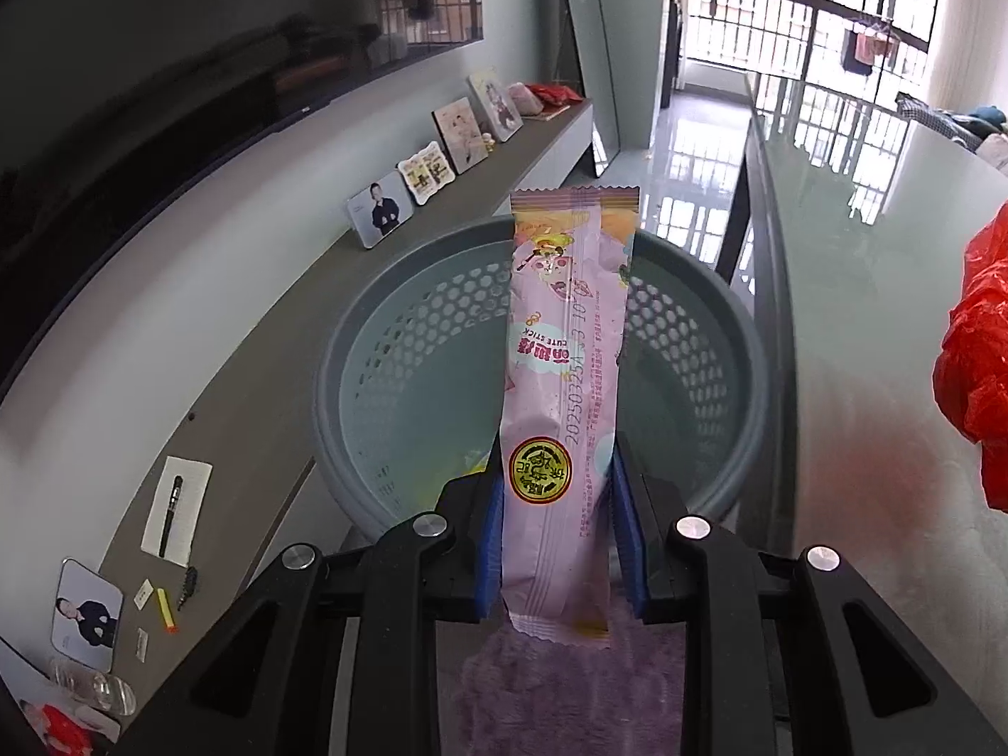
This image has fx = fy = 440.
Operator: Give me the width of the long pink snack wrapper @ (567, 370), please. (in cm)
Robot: Roughly 2.6 centimetres.
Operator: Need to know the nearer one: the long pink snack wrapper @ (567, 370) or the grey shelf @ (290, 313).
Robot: The long pink snack wrapper is nearer.
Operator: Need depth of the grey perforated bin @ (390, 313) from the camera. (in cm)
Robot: About 28.3 centimetres from the camera.
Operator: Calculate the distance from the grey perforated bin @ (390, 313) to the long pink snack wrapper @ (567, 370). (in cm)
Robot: My estimate is 21.6 centimetres.
